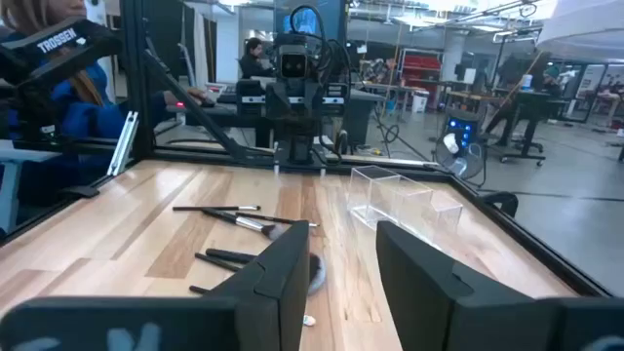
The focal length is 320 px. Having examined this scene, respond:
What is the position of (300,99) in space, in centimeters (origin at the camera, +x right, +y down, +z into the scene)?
(-2.0, -13.1, 54.0)

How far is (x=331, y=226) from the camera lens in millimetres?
507

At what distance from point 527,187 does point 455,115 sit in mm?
1150

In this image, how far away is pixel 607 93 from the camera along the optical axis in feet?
13.892

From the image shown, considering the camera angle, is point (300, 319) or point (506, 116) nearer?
point (300, 319)

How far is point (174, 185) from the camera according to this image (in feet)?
1.947

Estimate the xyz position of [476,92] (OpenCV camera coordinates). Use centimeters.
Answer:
(230.1, -118.9, 441.9)

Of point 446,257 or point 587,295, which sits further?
point 587,295

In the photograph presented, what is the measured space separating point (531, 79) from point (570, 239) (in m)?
2.581

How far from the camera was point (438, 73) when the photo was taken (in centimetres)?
450.3

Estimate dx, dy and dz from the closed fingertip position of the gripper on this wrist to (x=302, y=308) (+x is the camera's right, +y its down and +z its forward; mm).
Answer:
(-13, 18, -21)

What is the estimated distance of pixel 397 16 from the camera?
4342mm

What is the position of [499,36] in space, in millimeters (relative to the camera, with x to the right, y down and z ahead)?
(2554, -1914, 4275)

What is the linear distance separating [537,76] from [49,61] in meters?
4.980

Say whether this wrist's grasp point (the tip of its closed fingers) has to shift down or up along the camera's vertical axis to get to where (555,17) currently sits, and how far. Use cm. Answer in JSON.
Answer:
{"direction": "up", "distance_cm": 12.9}

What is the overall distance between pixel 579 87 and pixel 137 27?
536.8 cm

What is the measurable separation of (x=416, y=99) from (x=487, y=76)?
0.974 metres

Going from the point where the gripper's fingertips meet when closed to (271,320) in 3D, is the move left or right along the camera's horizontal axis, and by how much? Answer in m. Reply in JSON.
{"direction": "left", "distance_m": 0.017}

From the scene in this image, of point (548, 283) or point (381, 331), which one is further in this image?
point (548, 283)

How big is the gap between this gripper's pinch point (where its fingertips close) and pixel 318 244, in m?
0.355

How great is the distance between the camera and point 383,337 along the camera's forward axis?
307mm

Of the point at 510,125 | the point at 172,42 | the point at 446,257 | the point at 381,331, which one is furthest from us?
the point at 510,125

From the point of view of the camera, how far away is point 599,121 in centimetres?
430.5

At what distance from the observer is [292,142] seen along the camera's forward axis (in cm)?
72.4

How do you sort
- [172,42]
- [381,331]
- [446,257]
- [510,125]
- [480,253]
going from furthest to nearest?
[510,125] → [172,42] → [480,253] → [381,331] → [446,257]

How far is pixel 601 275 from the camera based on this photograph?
198.6cm

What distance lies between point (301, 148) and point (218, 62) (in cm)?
422.0
